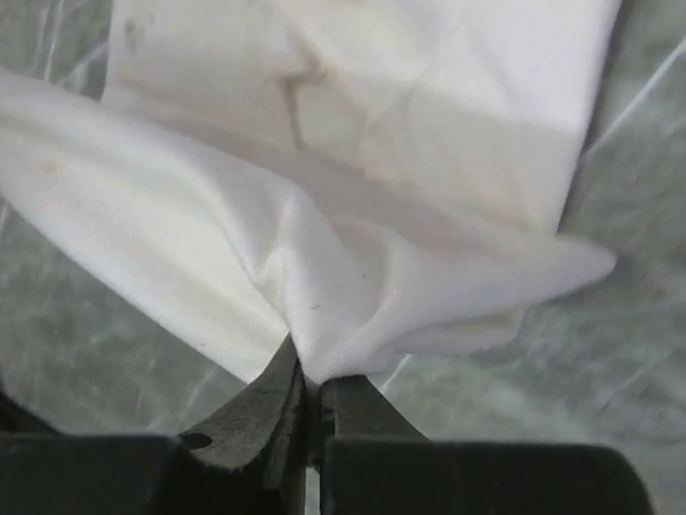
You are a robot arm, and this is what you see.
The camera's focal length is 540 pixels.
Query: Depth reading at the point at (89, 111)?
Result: I'd estimate 18.6 cm.
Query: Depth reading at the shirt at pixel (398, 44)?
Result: I'd estimate 22.9 cm.
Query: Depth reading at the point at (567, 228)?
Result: I'd estimate 21.9 cm.
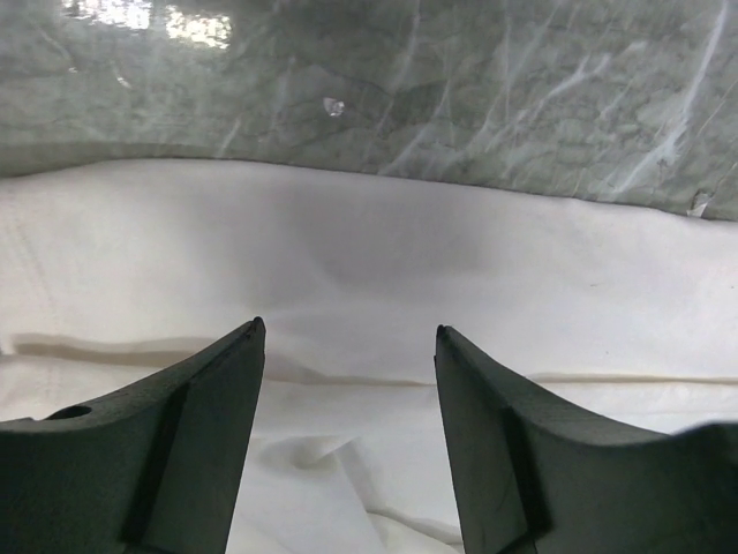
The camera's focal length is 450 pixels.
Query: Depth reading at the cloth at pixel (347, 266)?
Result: I'd estimate 18.7 cm.
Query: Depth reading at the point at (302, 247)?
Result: I'd estimate 17.9 cm.
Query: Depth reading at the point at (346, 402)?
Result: I'd estimate 21.7 cm.
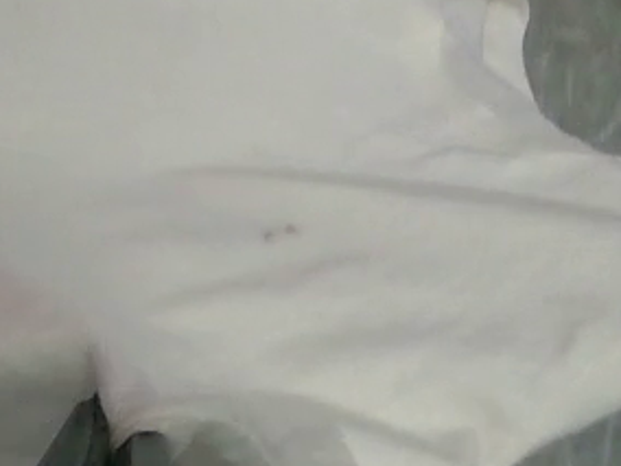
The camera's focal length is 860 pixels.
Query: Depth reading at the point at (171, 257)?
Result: I'd estimate 36.5 cm.
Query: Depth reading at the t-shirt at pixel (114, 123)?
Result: I'd estimate 39.2 cm.
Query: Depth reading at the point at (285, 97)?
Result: I'd estimate 44.6 cm.
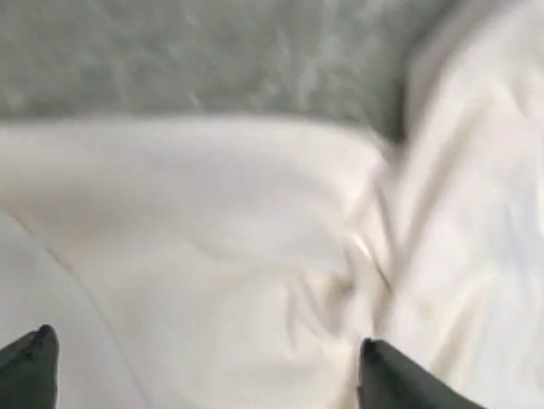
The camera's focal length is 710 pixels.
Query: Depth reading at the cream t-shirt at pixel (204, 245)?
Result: I'd estimate 33.1 cm.
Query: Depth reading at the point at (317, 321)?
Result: I'd estimate 37.0 cm.
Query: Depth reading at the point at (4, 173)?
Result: I'd estimate 28.1 cm.
